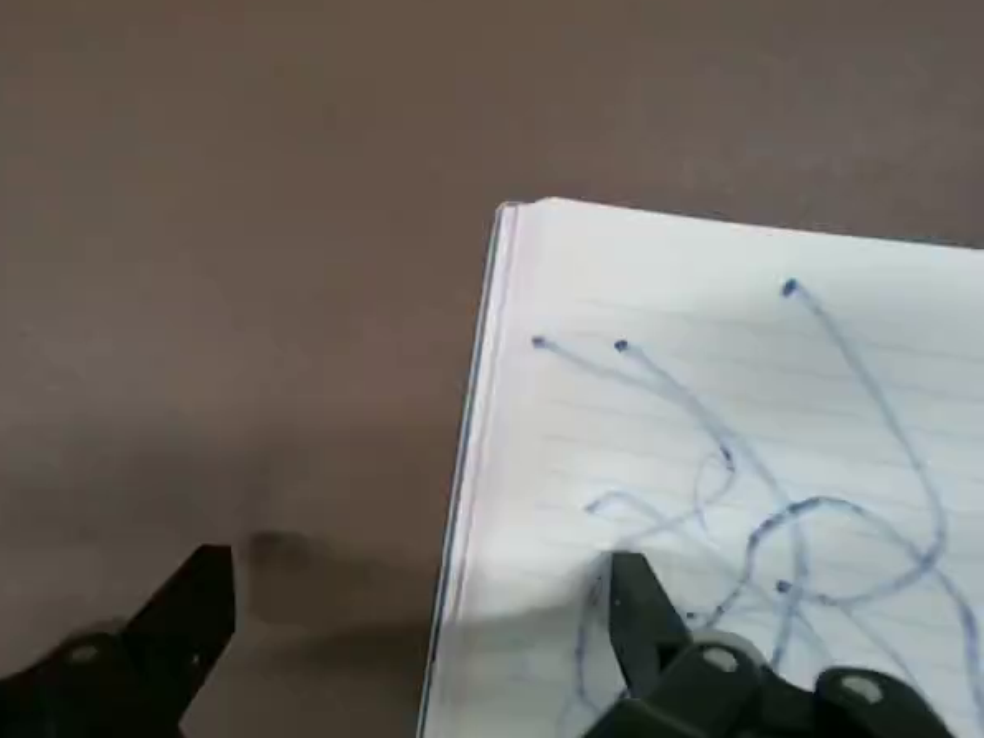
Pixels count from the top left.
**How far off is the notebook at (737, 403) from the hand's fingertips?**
Roughly 8.2cm.

